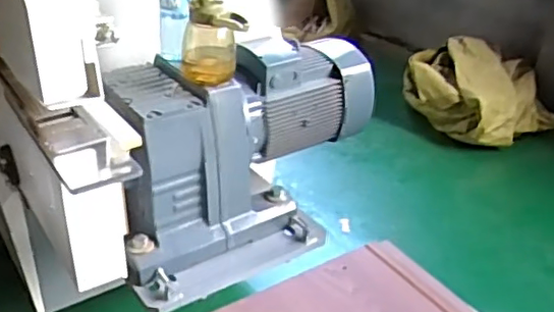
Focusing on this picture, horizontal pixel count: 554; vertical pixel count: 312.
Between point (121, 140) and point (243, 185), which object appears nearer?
point (121, 140)

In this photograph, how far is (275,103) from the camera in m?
1.526

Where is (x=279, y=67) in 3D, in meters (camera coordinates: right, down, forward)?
(0.006, -0.216, 1.512)

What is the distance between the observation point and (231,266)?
155.3 centimetres

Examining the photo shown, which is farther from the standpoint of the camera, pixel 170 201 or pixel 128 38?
pixel 128 38

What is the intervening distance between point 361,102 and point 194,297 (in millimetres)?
683

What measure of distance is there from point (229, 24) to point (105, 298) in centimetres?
112.9

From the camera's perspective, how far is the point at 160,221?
1.416 metres

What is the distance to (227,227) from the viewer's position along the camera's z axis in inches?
59.43

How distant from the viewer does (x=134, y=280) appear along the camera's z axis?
140.5cm

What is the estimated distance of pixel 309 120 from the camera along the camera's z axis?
1592 millimetres

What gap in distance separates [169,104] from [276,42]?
0.439m

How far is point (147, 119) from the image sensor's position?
130.4 centimetres

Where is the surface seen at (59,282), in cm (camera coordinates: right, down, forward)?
(-67.5, 39.4, 188.8)

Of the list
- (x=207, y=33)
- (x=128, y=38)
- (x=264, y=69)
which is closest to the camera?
(x=207, y=33)

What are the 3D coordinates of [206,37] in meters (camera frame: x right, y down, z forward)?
(-0.160, -0.267, 1.383)

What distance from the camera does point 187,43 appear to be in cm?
141.5

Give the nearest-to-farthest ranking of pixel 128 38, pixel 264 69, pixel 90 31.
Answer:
pixel 90 31 < pixel 264 69 < pixel 128 38

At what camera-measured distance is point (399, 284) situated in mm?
898

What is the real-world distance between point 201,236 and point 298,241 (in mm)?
312

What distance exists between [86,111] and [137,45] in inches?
18.78

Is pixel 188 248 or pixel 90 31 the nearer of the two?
pixel 90 31

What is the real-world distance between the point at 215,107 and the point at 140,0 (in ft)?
1.491
